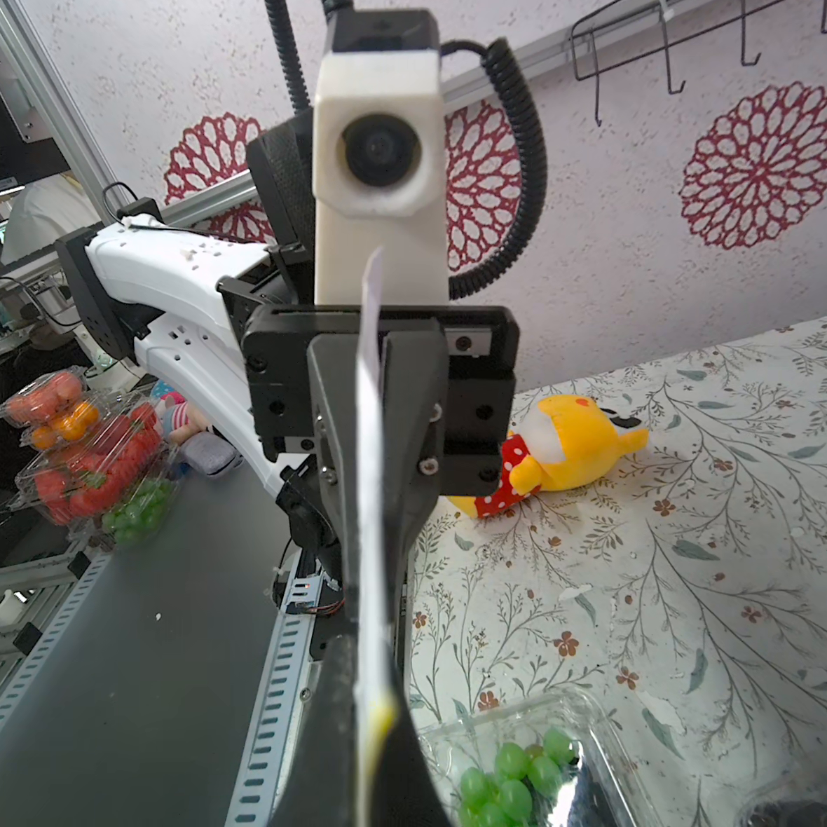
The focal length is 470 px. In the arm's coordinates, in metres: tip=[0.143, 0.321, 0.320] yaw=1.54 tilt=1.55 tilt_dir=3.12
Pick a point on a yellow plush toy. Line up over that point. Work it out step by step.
Yellow plush toy: at (566, 441)
Spot straight below the gripper: below the image
Offset right in the image ~ 0.133 m
Offset up in the image ~ 0.328 m
Image right, in the arm's axes = (cos(yaw), sin(yaw)) = (cos(1.54), sin(1.54)) = (0.031, 1.000)
Image up, in the arm's axes = (-sin(yaw), cos(yaw)) = (-1.000, 0.031)
Move = offset right * image right + offset up * image up = 0.133 * (0.031, 1.000) + 0.328 * (-1.000, 0.031) = (-0.324, 0.143) m
Target = tip + move = (0.143, 0.321) + (-0.324, 0.143) = (-0.181, 0.464) m
Distance to move = sqrt((-0.324)**2 + 0.143**2) = 0.354 m
Already lined up (within 0.02 m)? 0.354 >= 0.02, so no
